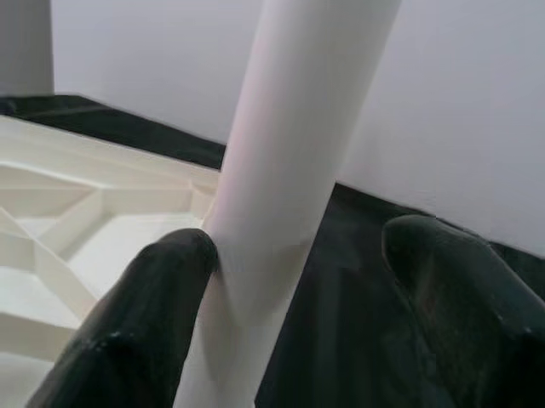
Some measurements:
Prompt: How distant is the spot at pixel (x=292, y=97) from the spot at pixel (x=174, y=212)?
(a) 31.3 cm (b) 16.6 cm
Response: (a) 31.3 cm

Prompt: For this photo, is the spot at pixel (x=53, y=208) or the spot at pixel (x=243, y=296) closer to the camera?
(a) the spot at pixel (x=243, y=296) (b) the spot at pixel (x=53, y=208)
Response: (a) the spot at pixel (x=243, y=296)

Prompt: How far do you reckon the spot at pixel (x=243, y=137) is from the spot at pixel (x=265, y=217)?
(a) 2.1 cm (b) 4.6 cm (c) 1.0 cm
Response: (a) 2.1 cm

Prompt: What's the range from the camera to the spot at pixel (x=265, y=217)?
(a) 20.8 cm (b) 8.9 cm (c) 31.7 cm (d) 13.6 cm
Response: (b) 8.9 cm

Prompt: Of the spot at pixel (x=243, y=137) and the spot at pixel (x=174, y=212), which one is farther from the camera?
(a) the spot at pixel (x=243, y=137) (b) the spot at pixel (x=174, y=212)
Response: (b) the spot at pixel (x=174, y=212)

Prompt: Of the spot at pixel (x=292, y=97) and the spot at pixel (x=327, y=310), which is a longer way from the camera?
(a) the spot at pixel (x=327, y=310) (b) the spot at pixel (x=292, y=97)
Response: (a) the spot at pixel (x=327, y=310)

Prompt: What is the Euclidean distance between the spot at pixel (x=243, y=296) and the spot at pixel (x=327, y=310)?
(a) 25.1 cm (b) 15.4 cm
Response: (a) 25.1 cm

